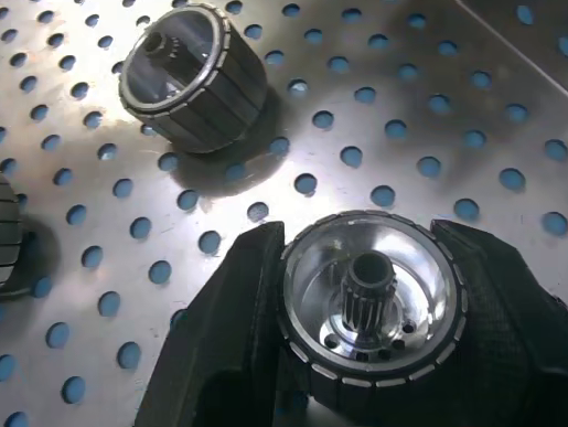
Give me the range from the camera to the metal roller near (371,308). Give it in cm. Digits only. 8.1
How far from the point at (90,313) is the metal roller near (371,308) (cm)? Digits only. 7.9
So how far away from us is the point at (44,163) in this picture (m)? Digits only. 0.145
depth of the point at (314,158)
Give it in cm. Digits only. 12.7
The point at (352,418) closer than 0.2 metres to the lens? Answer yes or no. Yes
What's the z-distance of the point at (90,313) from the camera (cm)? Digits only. 12.0
